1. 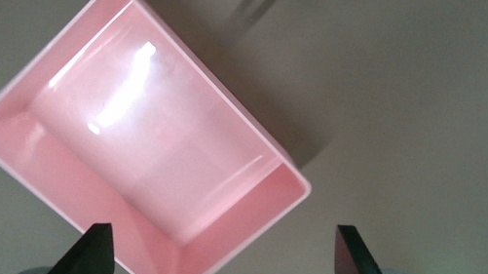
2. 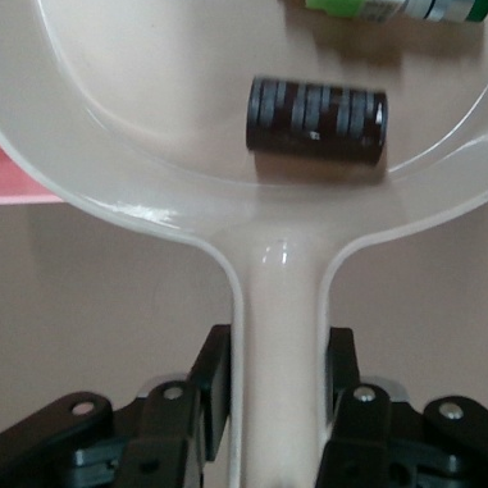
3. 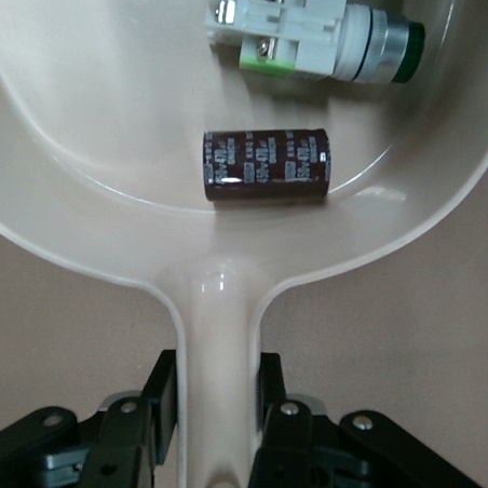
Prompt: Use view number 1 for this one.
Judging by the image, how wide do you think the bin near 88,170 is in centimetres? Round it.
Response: 32 centimeters

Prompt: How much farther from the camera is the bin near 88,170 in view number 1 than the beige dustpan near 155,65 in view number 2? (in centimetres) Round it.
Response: 35 centimeters

